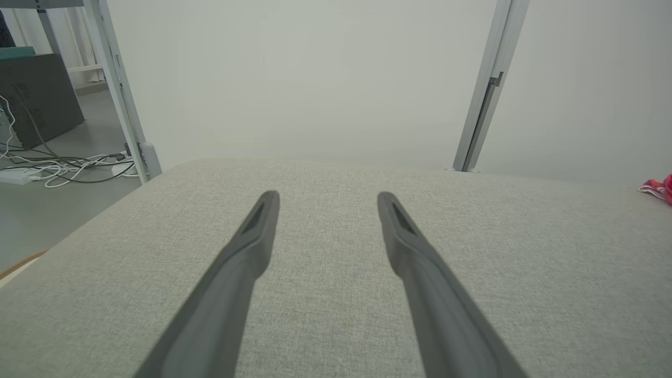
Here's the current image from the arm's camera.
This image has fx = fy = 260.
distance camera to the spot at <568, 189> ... 375 millimetres
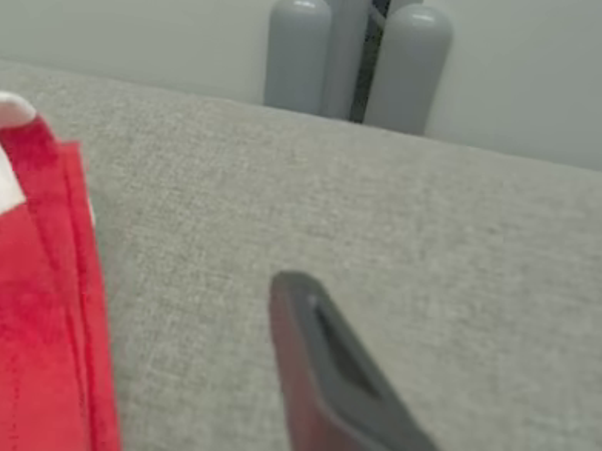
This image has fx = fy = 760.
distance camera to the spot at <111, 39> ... 506 millimetres
